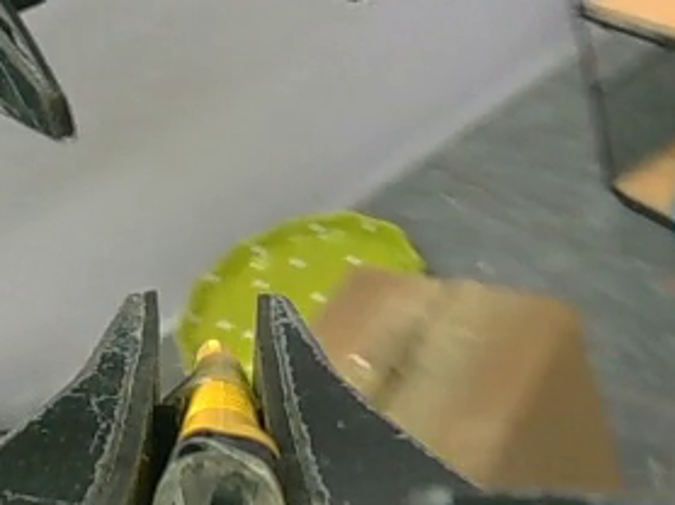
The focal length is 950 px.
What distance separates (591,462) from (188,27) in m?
0.504

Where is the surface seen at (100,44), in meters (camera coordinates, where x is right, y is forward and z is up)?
(-0.186, 0.724, 0.164)

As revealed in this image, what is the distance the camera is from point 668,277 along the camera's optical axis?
655mm

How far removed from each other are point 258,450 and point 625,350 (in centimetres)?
56.4

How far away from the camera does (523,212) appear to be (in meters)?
0.752

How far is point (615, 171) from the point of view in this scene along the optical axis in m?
0.732

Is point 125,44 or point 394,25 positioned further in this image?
point 394,25

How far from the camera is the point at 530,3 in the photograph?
3.048 ft

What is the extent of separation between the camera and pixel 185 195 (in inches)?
32.29

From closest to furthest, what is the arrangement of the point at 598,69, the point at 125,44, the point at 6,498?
the point at 6,498 → the point at 125,44 → the point at 598,69

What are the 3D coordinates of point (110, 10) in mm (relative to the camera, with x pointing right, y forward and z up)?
(-177, 716, 189)

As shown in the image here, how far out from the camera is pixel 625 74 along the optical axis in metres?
0.828

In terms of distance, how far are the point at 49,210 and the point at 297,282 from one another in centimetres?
21.2

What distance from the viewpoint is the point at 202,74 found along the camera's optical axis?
78.0 cm

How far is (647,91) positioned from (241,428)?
0.766 meters

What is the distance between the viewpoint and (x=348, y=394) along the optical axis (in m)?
0.104

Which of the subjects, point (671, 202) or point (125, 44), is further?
point (125, 44)

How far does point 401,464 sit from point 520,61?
0.900 metres

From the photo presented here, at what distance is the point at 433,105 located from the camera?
3.013 ft

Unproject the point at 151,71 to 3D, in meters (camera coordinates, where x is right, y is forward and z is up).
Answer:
(-0.152, 0.756, 0.148)

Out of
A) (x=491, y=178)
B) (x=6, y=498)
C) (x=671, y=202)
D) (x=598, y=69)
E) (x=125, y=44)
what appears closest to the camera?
(x=6, y=498)

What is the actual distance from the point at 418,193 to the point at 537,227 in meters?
0.117
